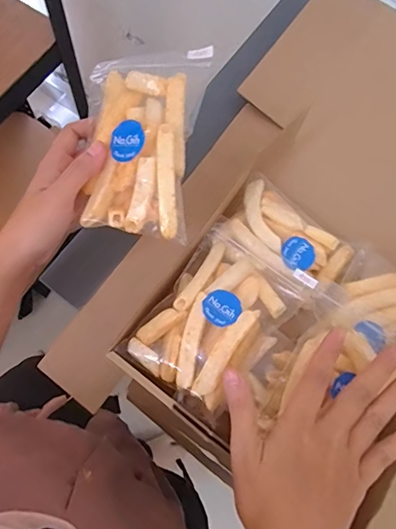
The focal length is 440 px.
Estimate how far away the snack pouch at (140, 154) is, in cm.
31.0
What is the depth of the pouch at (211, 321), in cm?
35.0
